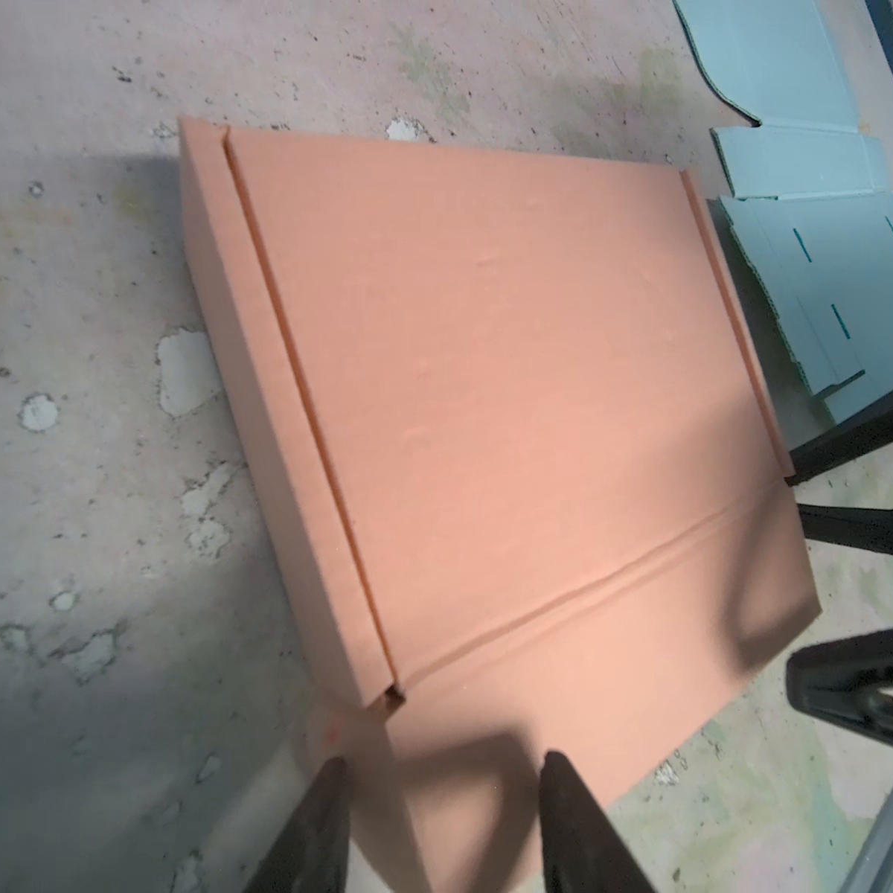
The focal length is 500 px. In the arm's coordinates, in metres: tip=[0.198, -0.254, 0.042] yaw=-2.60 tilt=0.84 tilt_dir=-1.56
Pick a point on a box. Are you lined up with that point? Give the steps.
Box: pixel (497, 395)
Going straight down, the gripper lands at: (437, 778)
Offset right in the image ≈ 0.012 m
Offset up in the image ≈ 0.072 m
Image right, in the arm's axes = (cos(yaw), sin(yaw)) = (cos(-2.60), sin(-2.60)) = (-0.857, -0.516)
Image up, in the arm's axes = (-sin(yaw), cos(yaw)) = (0.516, -0.857)
Move = offset right × image right + offset up × image up = 0.012 × (-0.857, -0.516) + 0.072 × (0.516, -0.857) = (0.027, -0.068) m
Target = tip + move = (0.198, -0.254) + (0.027, -0.068) = (0.225, -0.322) m
Distance to move = √(0.027² + (-0.068)²) = 0.073 m
Lined up (within 0.02 m)? 0.073 ≥ 0.02, so no
